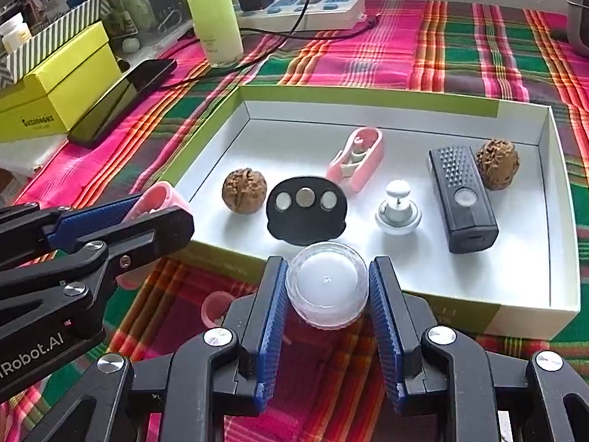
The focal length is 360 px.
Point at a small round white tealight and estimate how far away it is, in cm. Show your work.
Pixel: (328, 287)
Edges: (327, 242), (327, 329)
Size in the image = 329 - 242 = 87 px
Actual size ≈ 2.9 cm
Distance from the camera = focal length × actual size / size in the image = 360 × 2.9 / 87 = 12.0 cm
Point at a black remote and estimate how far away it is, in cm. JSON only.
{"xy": [471, 227], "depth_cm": 16.8}
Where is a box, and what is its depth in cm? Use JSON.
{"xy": [59, 90], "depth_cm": 36.3}
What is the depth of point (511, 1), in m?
0.484
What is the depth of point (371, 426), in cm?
13.1
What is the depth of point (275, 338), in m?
0.086
